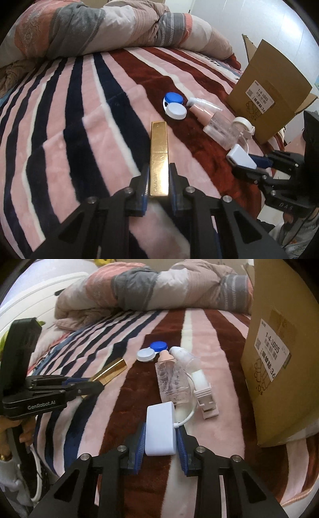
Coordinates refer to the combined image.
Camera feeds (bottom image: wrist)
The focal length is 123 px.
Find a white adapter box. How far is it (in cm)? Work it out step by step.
Pixel: (160, 430)
Opposite edges: (145, 428), (174, 428)
Size in pixels = 174 − 145 = 29 px
Actual size ≈ 2.7 cm
Distance = focal length × actual size / size in pixels = 123 × 2.7 / 29 = 11.5 cm
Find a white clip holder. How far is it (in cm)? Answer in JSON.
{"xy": [203, 397], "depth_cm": 10.1}
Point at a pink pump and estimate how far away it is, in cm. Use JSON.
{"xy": [172, 380], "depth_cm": 13.6}
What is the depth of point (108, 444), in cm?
11.9
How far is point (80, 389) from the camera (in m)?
0.137
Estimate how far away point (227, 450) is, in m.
0.097
